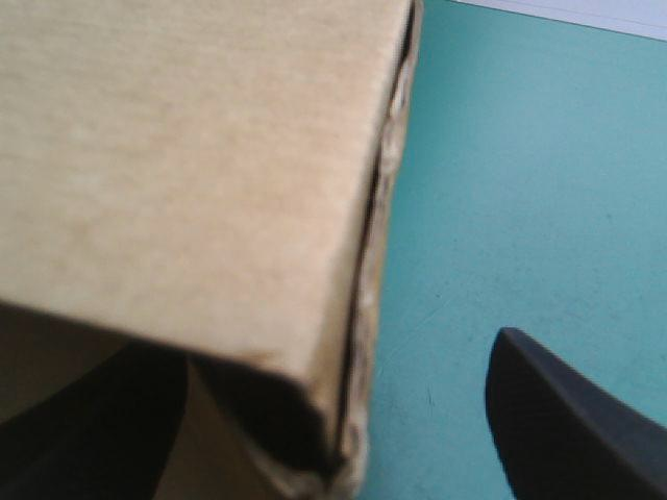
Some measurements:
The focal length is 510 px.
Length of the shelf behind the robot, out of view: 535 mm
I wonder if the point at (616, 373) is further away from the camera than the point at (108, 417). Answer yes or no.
Yes.
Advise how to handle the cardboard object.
Grip it gently to avoid crushing it.
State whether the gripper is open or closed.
Open.
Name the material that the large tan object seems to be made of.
Cardboard.
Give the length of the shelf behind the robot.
535 mm
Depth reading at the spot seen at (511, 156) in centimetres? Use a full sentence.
The estimated depth of the spot seen at (511, 156) from the camera is 32.7 cm.
